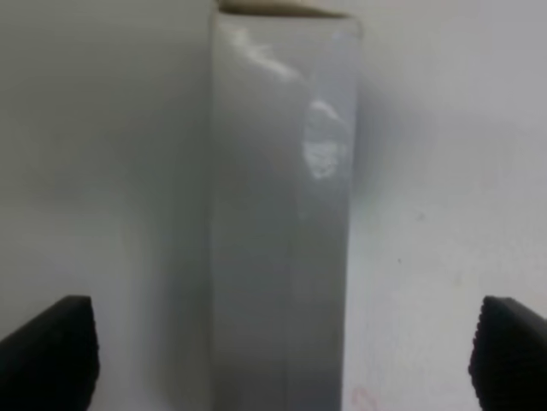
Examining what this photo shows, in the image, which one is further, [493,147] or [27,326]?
[493,147]

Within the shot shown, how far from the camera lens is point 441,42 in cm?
16.7

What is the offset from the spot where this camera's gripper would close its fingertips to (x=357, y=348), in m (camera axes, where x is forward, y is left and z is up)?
(0.062, -0.026, -0.020)

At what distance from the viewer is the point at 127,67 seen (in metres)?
0.168

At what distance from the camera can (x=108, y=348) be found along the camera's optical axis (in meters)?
0.183

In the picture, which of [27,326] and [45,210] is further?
[45,210]

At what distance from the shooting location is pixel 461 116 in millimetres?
171

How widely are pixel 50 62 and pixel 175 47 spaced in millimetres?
40

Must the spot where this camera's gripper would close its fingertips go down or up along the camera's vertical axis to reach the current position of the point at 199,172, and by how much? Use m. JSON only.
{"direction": "up", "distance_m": 0.041}

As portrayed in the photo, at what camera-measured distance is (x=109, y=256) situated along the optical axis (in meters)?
0.178

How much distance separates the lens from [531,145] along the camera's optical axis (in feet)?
0.566

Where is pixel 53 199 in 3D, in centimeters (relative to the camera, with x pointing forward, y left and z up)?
(17.4, 7.4, 0.2)

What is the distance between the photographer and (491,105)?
170 millimetres

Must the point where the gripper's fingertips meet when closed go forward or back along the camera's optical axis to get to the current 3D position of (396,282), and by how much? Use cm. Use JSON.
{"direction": "forward", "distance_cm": 5.9}

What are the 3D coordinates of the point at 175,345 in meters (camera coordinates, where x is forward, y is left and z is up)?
(0.183, 0.035, -0.049)

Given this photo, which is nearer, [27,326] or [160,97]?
[27,326]

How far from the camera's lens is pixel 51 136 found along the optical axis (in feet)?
0.560

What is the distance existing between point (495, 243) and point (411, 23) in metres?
0.078

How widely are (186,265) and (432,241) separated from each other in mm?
84

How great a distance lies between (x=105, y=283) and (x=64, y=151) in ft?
0.153

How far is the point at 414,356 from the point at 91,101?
139mm

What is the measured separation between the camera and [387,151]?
172 millimetres

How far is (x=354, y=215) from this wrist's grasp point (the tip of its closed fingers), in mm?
66

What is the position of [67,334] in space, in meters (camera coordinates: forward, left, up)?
(0.101, 0.040, -0.025)

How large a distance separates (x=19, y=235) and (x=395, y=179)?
127mm
